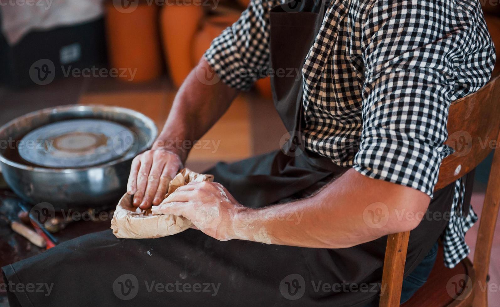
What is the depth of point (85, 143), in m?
1.217
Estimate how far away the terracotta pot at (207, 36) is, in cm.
282.2
